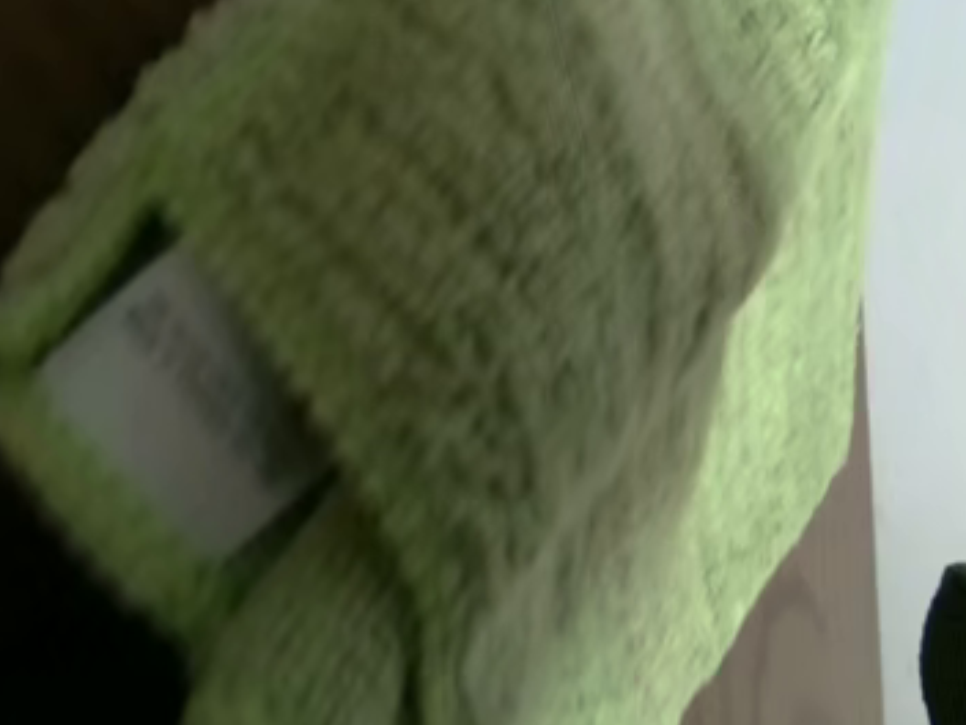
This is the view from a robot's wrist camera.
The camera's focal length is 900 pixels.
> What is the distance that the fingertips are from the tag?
1.9in
